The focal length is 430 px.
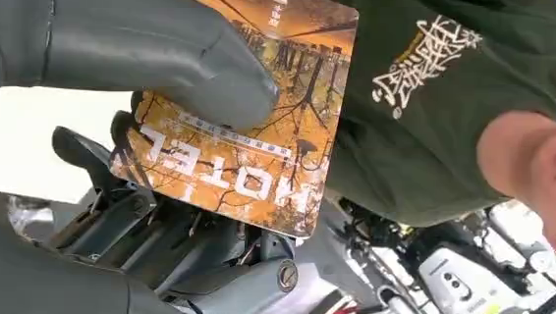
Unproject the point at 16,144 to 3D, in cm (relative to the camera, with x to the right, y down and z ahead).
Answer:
(-32.3, -1.5, 50.8)

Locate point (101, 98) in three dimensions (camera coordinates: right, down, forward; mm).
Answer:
(-229, -75, 544)

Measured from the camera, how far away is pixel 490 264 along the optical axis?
66.02 inches

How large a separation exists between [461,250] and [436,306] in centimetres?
25.4

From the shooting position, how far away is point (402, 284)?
6.324 ft

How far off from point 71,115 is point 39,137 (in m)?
0.048

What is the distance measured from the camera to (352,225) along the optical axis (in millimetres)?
2088

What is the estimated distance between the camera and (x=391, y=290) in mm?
1871

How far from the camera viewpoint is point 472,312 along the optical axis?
1628mm

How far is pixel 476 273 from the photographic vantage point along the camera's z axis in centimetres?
165.6

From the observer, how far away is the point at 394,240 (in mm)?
1938

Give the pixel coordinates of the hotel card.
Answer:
(257, 162)

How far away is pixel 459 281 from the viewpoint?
1683 mm
